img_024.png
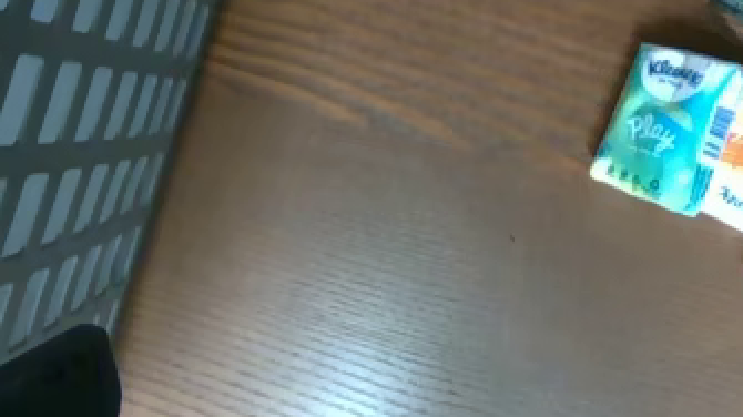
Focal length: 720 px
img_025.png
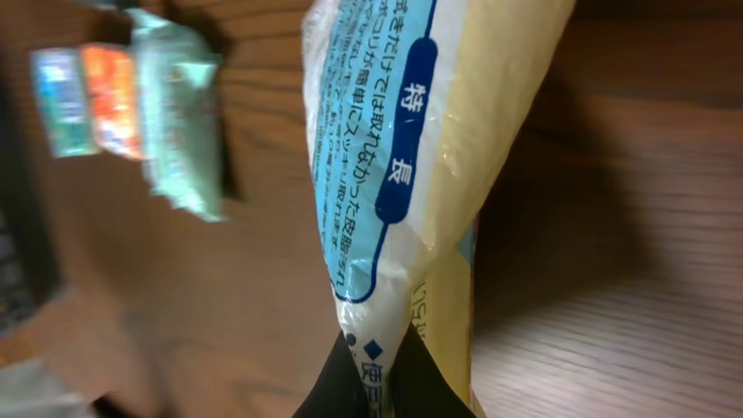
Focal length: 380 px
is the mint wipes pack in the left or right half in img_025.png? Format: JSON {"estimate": "left"}
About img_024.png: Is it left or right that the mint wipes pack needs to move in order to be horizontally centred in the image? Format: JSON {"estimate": "left"}
